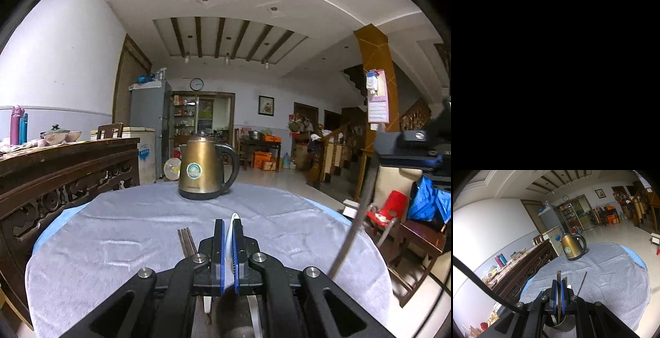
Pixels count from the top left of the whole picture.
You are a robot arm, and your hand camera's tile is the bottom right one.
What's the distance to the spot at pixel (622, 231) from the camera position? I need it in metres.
1.842

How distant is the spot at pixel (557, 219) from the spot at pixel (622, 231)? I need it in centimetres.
239.2

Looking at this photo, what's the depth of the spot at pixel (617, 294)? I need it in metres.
0.225

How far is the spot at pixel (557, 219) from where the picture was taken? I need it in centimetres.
271.4

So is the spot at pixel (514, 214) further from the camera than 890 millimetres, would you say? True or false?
true

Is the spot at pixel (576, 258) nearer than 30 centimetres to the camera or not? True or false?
false

